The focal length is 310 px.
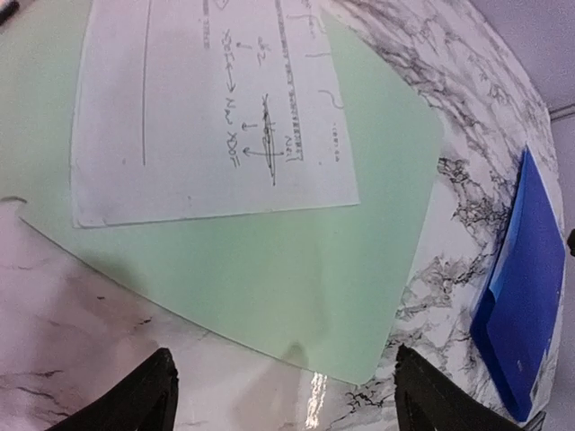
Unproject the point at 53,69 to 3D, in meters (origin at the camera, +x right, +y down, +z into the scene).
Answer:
(-0.110, -0.067, 0.106)

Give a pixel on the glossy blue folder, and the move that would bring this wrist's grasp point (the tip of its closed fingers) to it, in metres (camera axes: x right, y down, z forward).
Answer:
(526, 287), offset (0.263, 0.031, 0.163)

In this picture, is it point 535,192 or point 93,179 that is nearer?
point 93,179

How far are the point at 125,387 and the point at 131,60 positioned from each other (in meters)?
0.139

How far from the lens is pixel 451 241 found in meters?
0.222

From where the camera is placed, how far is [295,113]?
167 mm

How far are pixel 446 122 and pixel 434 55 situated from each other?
8.1 centimetres

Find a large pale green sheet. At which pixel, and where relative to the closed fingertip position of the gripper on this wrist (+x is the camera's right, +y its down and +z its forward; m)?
(270, 270), offset (-0.007, -0.024, 0.054)

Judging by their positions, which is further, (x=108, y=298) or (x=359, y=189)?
(x=359, y=189)

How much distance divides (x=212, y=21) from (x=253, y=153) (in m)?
0.084

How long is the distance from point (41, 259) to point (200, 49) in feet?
0.423

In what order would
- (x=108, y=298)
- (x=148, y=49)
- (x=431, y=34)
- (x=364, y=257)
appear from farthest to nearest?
(x=431, y=34)
(x=364, y=257)
(x=148, y=49)
(x=108, y=298)

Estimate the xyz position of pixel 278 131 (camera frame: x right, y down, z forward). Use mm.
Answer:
(-4, -42, 159)

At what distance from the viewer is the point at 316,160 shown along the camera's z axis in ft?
0.553

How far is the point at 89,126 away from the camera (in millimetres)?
113

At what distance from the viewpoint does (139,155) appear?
123 millimetres

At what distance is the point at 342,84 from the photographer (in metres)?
0.188

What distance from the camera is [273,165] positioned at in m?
0.155

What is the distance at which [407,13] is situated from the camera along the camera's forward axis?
25.5 centimetres
